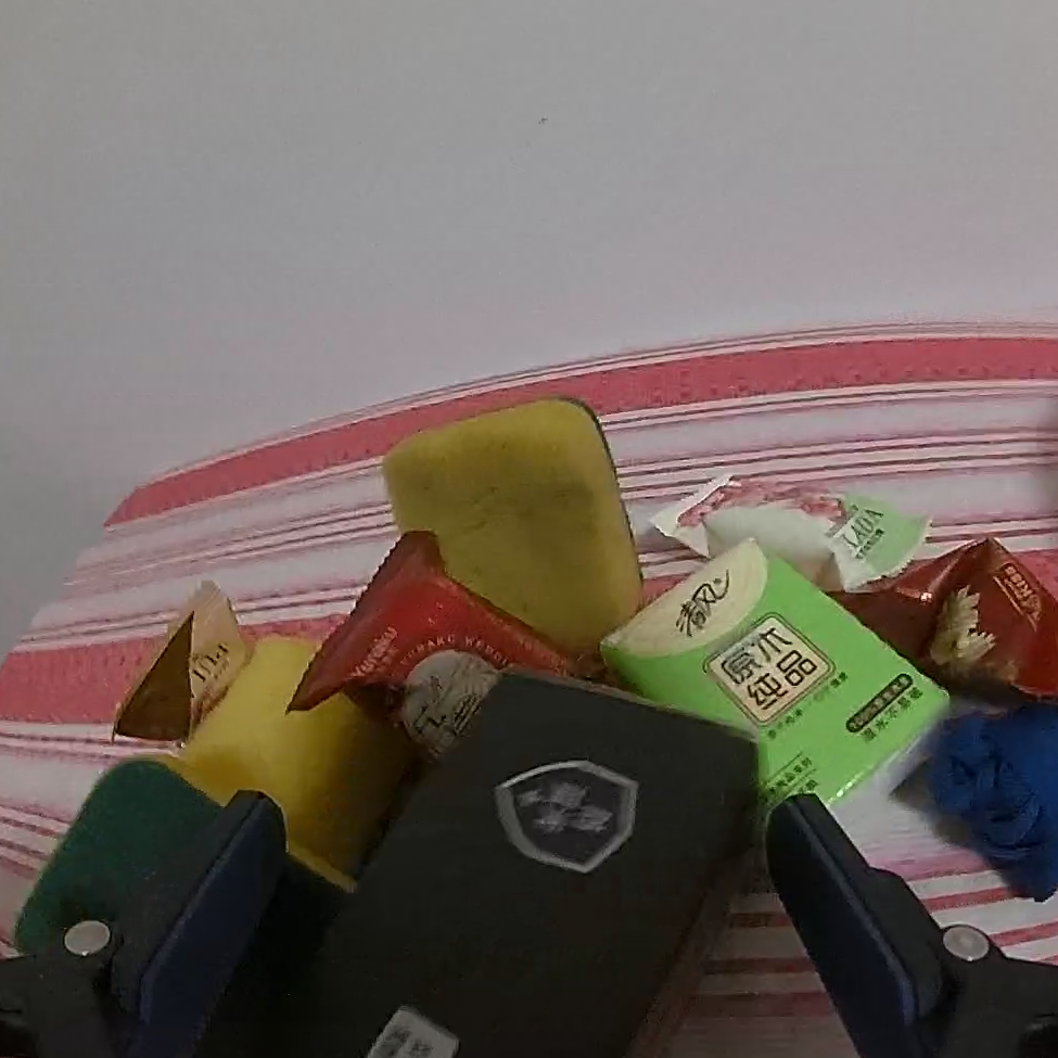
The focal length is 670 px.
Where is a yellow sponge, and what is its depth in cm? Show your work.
Pixel: (518, 502)
Edges: (483, 415), (543, 636)
Size in pixels = √((543 − 483)² + (636 − 415)²) = 229 px
Actual size ≈ 5.6 cm
Distance from the camera = focal length × actual size ÷ size in pixels = 670 × 5.6 ÷ 229 = 16.4 cm
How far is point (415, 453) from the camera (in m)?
0.163
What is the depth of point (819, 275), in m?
0.294
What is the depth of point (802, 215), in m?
0.273
